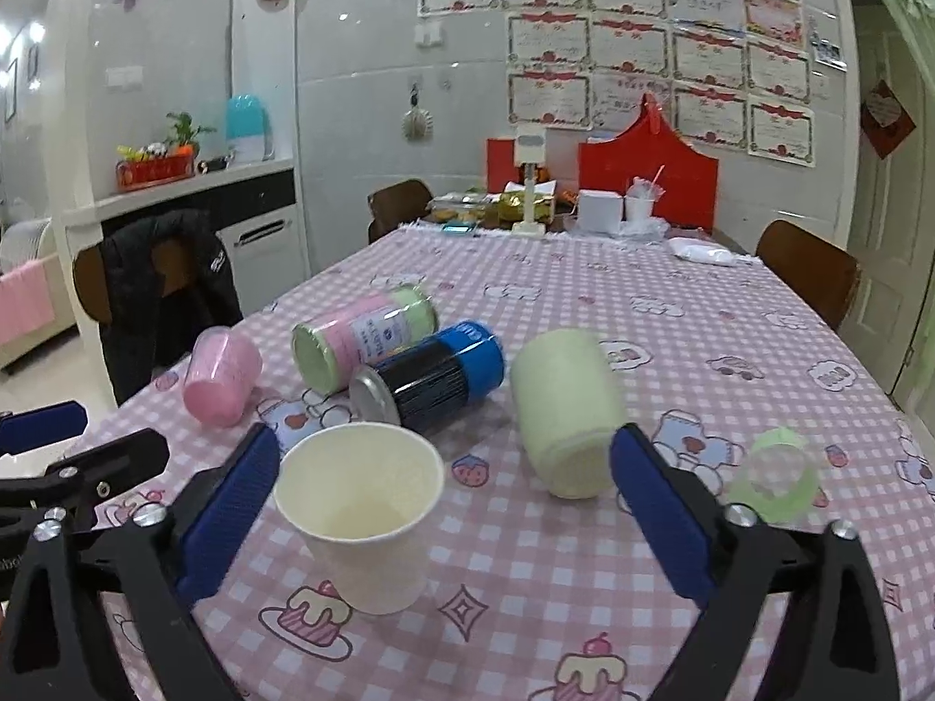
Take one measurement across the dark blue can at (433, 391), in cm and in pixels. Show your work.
True size ≈ 6.1 cm
Edges: (413, 346), (446, 420)
Size in pixels = √((446 − 413)² + (420 − 346)²) = 81 px
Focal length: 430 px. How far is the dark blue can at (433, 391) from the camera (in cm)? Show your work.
Distance = focal length × true size ÷ size in pixels = 430 × 6.1 ÷ 81 = 32.4 cm
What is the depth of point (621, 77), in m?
1.095
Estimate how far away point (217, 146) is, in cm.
139.2
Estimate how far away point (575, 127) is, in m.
1.209
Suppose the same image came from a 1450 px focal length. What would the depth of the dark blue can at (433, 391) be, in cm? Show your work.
Distance = focal length × true size ÷ size in pixels = 1450 × 6.1 ÷ 81 = 109.2 cm
